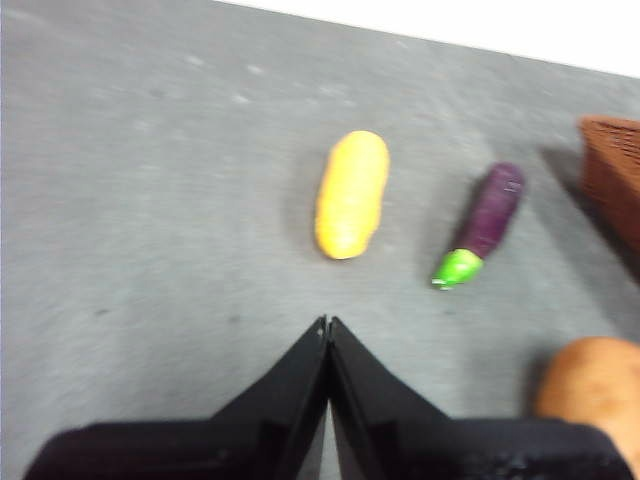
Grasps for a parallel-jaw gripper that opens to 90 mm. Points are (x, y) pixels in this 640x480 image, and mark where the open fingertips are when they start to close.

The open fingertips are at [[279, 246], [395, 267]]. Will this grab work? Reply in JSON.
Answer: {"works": false, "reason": "slips"}

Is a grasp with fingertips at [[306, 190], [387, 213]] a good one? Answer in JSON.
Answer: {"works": true}

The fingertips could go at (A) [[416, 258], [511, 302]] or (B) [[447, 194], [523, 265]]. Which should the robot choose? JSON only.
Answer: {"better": "B", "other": "off_balance"}

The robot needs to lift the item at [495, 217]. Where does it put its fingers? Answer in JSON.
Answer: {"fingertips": [[450, 218], [511, 249]]}

